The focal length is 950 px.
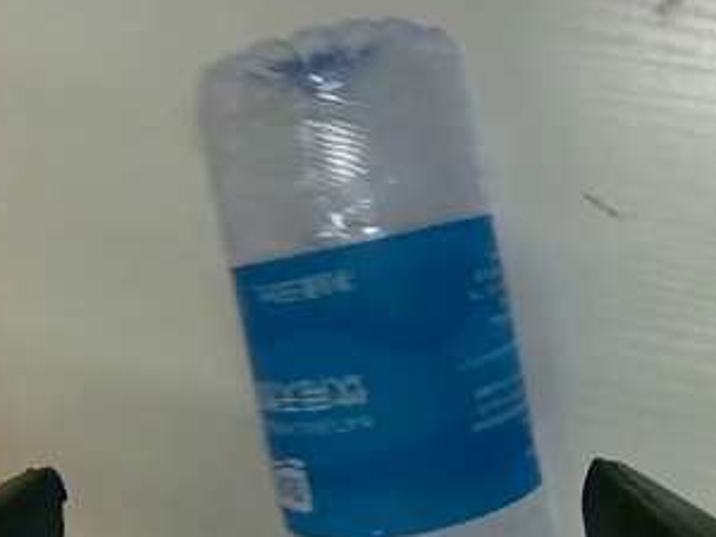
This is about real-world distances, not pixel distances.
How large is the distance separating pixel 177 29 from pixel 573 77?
10.9 cm

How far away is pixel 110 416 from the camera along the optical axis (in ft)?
0.94

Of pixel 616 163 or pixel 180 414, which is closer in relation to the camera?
pixel 616 163

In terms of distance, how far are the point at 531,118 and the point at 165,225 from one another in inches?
4.21

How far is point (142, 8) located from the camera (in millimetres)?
271

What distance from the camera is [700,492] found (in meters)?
0.24

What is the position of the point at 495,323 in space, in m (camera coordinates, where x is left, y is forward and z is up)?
(-0.031, 0.211, -0.013)

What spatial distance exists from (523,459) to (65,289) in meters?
0.15

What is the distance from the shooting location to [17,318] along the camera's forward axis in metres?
0.29

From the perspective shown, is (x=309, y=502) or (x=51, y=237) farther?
(x=51, y=237)

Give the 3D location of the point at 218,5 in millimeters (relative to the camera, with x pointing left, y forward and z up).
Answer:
(38, 266, 71)

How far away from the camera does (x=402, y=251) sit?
20.1 centimetres

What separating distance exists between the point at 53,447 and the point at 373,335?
0.14 m

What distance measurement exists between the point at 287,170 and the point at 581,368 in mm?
97

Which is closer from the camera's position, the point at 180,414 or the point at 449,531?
the point at 449,531

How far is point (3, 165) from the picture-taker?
0.29 metres

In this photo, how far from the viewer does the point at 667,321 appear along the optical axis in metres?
0.24

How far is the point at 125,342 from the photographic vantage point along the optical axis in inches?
11.10

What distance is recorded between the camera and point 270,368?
0.687 feet

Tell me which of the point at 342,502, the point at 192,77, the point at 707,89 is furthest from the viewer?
the point at 192,77

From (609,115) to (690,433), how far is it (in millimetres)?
84

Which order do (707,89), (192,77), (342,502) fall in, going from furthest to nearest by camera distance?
(192,77) → (707,89) → (342,502)

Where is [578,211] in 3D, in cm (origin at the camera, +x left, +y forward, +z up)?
(-5.7, 24.6, 1.4)
